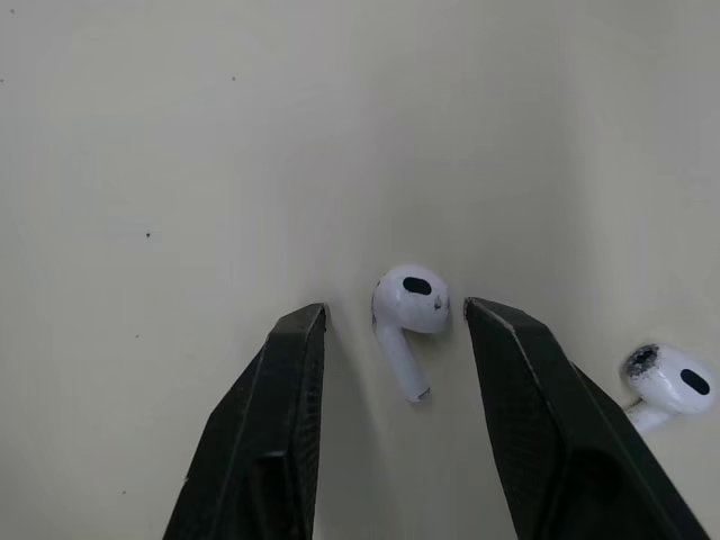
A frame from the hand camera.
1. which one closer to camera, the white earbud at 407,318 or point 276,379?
Point 276,379 is closer to the camera.
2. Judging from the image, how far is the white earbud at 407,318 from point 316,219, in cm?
They're about 3.0 centimeters apart.
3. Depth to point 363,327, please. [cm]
Maybe 10.2 centimeters.
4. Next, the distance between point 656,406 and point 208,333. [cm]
I'd say 10.4 centimeters.
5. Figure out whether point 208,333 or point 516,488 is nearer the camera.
Point 516,488, by the look of it.
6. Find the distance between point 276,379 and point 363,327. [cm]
Best guess: 3.6 centimeters.
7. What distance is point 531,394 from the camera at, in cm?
The camera is 6.6 centimeters from point 531,394.
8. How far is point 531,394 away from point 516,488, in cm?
Straight line: 1.9 centimeters.
